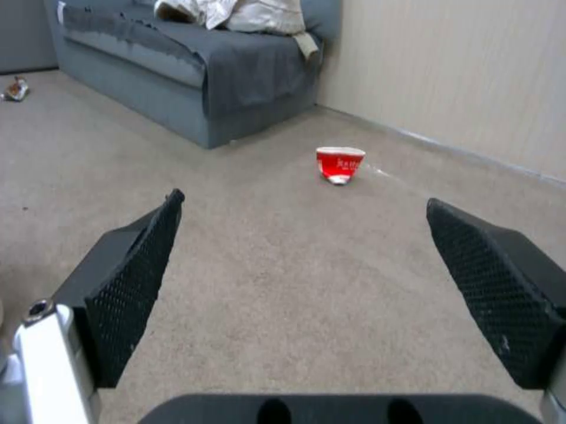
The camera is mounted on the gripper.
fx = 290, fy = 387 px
[INFO] closest to lens, the surface at (3,35) or the surface at (130,127): surface at (130,127)
[INFO] range to the surface at (76,67) (feet): 5
[INFO] the surface at (435,140) camera depth (feet): 4
[INFO] estimated depth of the surface at (96,36) (feet): 4
[INFO] viewer distance to the surface at (536,58) (feet): 3
[INFO] the surface at (285,82) observed depth (feet): 4
[INFO] the surface at (435,140) / the surface at (96,36) distance (feet): 5
